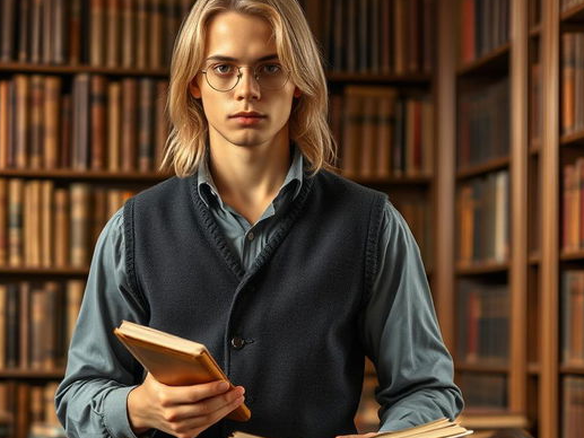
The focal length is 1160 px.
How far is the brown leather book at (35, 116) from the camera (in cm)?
453.1
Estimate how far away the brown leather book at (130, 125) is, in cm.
456.2
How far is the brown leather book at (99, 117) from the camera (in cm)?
454.7
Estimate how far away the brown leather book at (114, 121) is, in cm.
457.0
